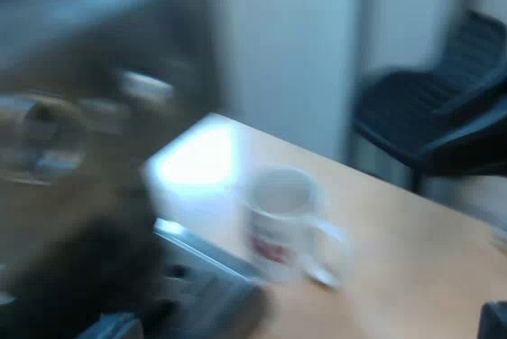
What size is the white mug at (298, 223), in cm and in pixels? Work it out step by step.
True span ≈ 11.4 cm
Edges: (298, 169), (298, 276)
Apparent span = 276 − 169 = 107 px
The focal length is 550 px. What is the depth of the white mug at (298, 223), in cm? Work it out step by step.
Distance = focal length × true span ÷ apparent span = 550 × 11.4 ÷ 107 = 58.6 cm
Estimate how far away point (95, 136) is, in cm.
29.2
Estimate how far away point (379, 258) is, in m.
0.618
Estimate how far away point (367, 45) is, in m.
1.375
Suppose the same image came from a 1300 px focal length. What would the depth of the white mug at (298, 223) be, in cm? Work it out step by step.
Distance = focal length × true span ÷ apparent span = 1300 × 11.4 ÷ 107 = 138.5 cm
